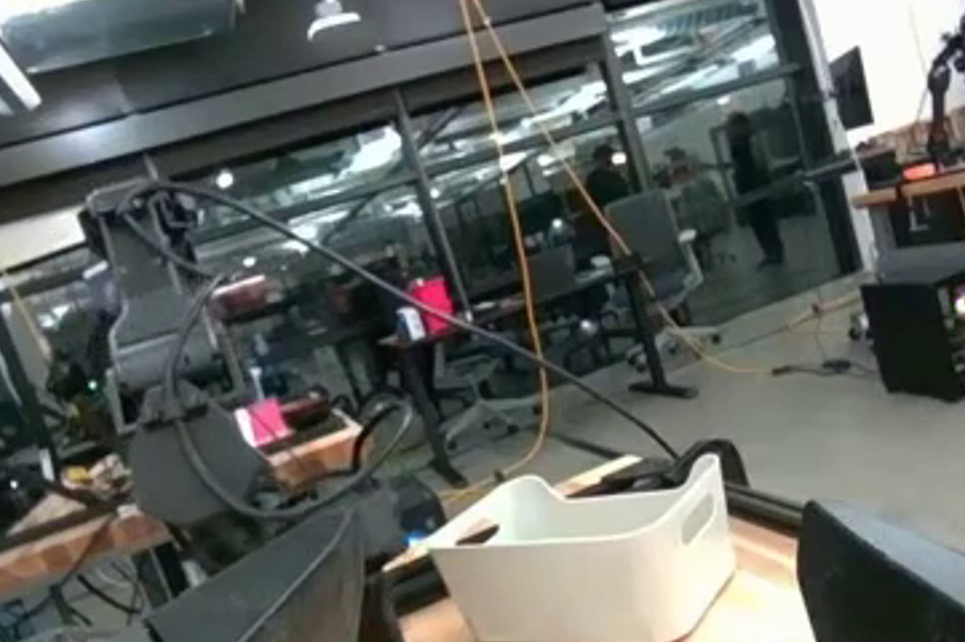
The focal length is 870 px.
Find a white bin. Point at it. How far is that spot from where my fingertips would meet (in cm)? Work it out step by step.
Where the fingertips would meet: pixel (601, 550), depth ≈ 10.9 cm
White bin: pixel (602, 571), depth ≈ 54.5 cm
Ahead = object depth - fingertip depth = 54.5 - 10.9 = 43.6 cm
Right of the fingertips ≈ 4.3 cm
Down from the fingertips ≈ 8.7 cm
Straight-line distance = √(ahead² + right² + down²) = √(43.6² + 4.3² + 8.7²) = 44.7 cm
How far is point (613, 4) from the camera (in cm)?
486.4
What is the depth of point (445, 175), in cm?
463.8
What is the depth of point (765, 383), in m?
4.481
